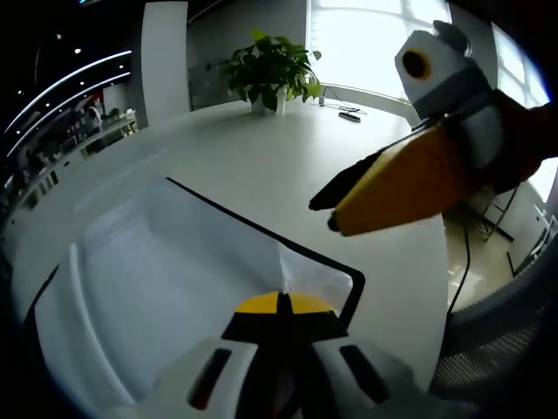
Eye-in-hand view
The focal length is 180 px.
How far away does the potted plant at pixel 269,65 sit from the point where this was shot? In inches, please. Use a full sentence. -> The distance from the camera to the potted plant at pixel 269,65 comes out to 19.0 inches.
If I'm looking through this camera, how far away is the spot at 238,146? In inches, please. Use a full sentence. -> By my estimate, the spot at 238,146 is 14.3 inches from the camera.
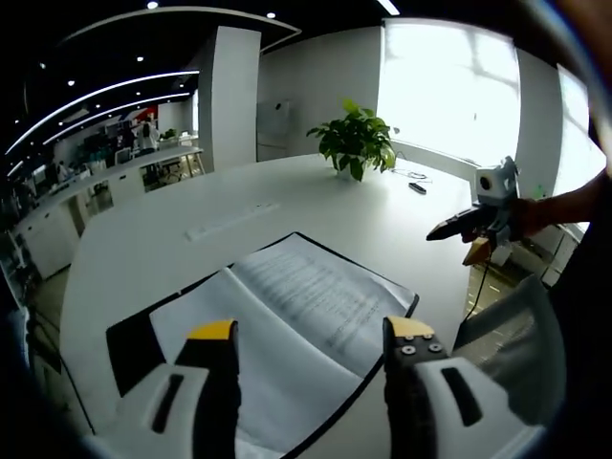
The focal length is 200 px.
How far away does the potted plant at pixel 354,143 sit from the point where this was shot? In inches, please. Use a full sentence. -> The distance from the camera to the potted plant at pixel 354,143 comes out to 30.1 inches.
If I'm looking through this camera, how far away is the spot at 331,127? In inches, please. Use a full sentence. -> By my estimate, the spot at 331,127 is 32.6 inches from the camera.
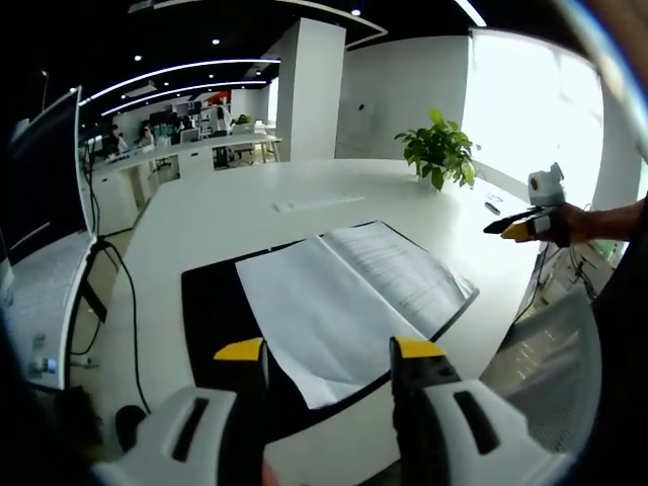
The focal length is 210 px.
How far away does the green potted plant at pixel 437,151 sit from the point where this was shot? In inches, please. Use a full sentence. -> The distance from the camera to the green potted plant at pixel 437,151 comes out to 30.0 inches.
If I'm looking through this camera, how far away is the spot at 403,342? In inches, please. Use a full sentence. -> By my estimate, the spot at 403,342 is 3.7 inches from the camera.
